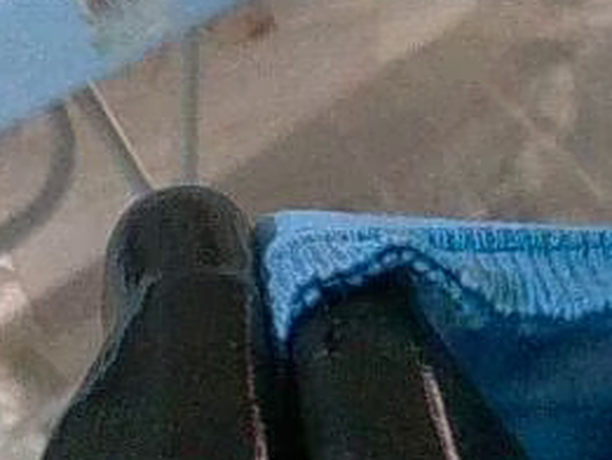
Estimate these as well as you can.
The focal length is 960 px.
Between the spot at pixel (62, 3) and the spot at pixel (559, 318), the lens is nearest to the spot at pixel (559, 318).
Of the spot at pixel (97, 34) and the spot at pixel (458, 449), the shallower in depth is the spot at pixel (458, 449).
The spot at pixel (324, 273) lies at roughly 76 millimetres from the camera.
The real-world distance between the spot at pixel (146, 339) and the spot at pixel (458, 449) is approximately 22 millimetres.
